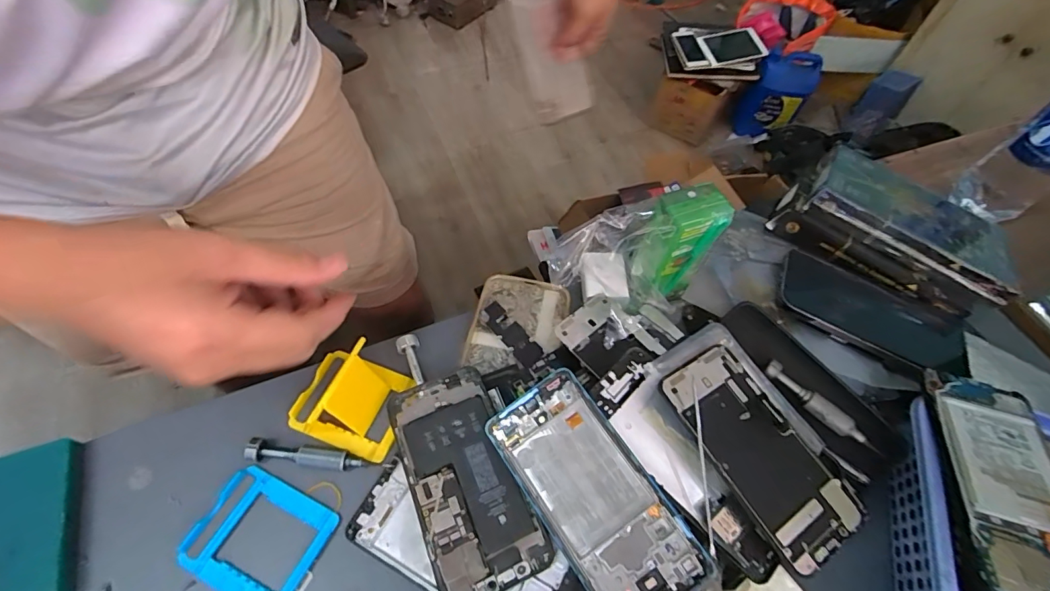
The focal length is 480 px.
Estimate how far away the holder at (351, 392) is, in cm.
36.4
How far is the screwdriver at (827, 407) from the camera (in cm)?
36.9
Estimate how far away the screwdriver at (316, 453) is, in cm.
35.5
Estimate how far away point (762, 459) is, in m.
0.32
